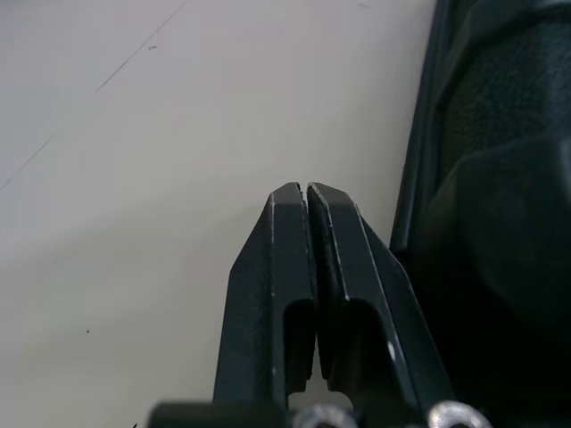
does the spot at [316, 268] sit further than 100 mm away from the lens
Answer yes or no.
no
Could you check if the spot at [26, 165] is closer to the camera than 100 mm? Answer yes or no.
no
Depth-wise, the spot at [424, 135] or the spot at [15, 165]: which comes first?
the spot at [424, 135]
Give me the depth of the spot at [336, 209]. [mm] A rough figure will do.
72 mm
